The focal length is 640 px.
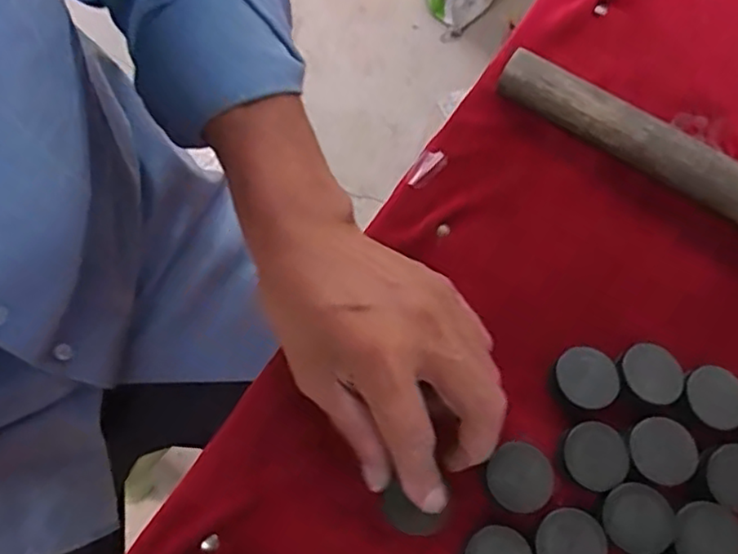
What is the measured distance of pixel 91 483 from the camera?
1.504ft

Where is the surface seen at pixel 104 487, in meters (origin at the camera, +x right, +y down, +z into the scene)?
(-0.194, 0.154, 0.463)

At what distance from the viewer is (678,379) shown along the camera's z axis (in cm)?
32.9

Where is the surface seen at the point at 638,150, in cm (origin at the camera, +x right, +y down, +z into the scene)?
(14.8, -6.9, 36.0)

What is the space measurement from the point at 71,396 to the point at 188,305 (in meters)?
0.103

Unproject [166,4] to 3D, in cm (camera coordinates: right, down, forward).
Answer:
(-10.1, -13.6, 32.3)

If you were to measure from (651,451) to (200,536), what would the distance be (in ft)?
0.727

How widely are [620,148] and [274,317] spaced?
0.705ft

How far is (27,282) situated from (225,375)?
17.1cm

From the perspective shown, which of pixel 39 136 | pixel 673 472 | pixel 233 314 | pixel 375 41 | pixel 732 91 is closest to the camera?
pixel 39 136

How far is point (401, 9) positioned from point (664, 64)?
0.894 meters

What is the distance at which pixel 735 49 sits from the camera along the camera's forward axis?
41.5 centimetres

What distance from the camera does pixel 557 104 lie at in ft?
1.209

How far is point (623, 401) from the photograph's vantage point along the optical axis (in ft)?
1.061

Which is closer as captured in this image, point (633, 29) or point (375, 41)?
point (633, 29)

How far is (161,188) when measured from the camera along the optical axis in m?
0.471

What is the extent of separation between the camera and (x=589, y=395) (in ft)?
1.055

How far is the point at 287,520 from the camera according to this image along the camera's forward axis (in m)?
0.303

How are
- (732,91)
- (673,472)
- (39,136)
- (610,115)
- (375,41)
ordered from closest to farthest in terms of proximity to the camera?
1. (39,136)
2. (673,472)
3. (610,115)
4. (732,91)
5. (375,41)

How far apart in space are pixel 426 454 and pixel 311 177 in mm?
141

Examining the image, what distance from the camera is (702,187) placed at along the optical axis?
1.159 ft

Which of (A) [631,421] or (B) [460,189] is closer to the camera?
(A) [631,421]

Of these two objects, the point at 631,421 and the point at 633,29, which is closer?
the point at 631,421
